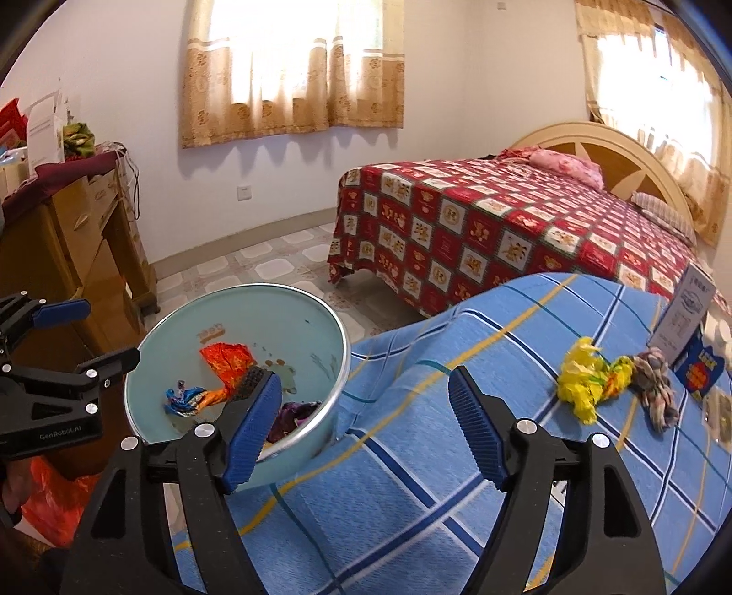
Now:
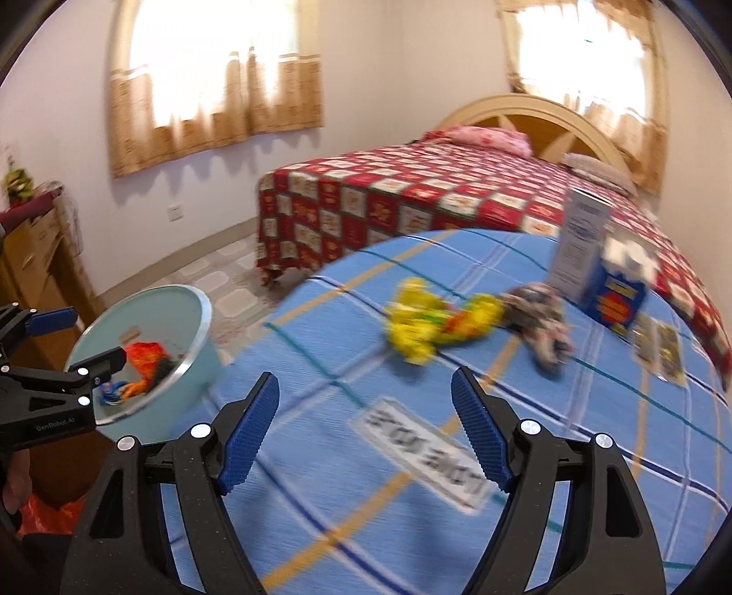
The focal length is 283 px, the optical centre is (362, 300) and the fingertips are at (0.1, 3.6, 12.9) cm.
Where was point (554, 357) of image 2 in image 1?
[664, 421]
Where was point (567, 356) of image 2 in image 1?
[674, 421]
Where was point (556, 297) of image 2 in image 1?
[665, 363]
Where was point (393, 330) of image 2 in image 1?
[574, 391]
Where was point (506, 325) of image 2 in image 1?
[630, 385]
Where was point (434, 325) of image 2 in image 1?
[600, 387]
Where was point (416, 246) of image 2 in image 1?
[554, 289]
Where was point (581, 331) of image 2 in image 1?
[677, 396]
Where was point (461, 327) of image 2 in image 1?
[611, 388]
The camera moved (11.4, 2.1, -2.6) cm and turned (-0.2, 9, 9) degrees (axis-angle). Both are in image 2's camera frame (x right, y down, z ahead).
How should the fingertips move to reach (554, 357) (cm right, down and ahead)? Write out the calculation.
Same point in image 1: (664, 421)
Lens distortion: too large to triangulate
Depth by eye ≈ 19.1 cm
Right of the camera ≈ 15.9 cm
Down from the camera ≈ 4.7 cm
From the fingertips = (right, down, depth) - fingertips = (15.9, 4.7, 19.1) - (0.1, 3.6, 12.9) = (15.8, 1.1, 6.2) cm
Would closing now pinch that exact spot? no
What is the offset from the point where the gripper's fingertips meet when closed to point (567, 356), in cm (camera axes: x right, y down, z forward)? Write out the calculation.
Same point in image 1: (674, 421)
Lens distortion: too large to triangulate
Depth by eye ≈ 18.5 cm
Right of the camera ≈ 17.0 cm
Down from the camera ≈ 4.7 cm
From the fingertips = (right, down, depth) - fingertips = (17.0, 4.7, 18.5) - (0.1, 3.6, 12.9) = (16.9, 1.1, 5.6) cm
Would closing now pinch that exact spot? no
